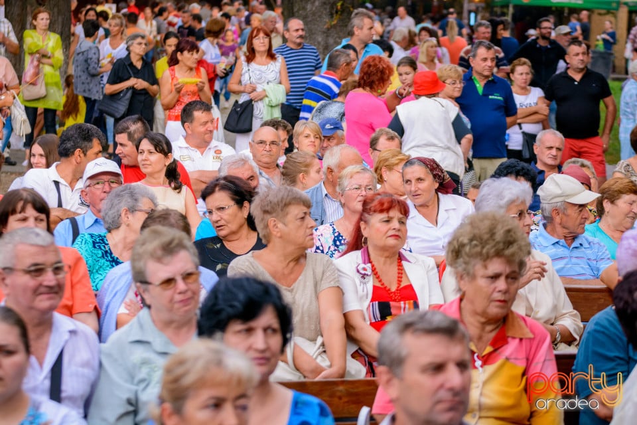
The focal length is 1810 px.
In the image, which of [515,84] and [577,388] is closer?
[577,388]

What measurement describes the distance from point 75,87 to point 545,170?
1068 centimetres

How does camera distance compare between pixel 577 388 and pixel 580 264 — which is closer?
pixel 577 388

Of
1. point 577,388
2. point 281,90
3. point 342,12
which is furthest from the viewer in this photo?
point 342,12

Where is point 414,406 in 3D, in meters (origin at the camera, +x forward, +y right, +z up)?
(6.67, 0.35, -0.71)

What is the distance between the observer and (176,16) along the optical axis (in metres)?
42.2

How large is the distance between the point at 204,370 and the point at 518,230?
2926 millimetres

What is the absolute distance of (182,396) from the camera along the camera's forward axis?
20.1 feet

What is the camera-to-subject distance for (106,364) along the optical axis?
8172 millimetres

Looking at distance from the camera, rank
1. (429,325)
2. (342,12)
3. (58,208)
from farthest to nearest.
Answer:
(342,12) > (58,208) > (429,325)

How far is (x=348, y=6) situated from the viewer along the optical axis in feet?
93.1

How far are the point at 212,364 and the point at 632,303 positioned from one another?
8.98 feet

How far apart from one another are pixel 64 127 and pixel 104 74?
42.5 inches

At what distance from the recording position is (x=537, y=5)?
168 feet

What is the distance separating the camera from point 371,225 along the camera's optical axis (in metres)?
10.7

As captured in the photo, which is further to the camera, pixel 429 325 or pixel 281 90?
pixel 281 90

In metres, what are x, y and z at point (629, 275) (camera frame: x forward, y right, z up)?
(8.43, 1.45, -0.29)

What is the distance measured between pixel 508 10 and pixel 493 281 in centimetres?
4547

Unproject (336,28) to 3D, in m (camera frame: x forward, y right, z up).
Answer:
(28.39, 0.29, 2.89)

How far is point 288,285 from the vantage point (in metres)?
10.4

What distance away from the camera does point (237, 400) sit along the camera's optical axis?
20.3 ft

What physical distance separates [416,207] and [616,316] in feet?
16.2

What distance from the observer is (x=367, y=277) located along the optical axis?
10.6 m
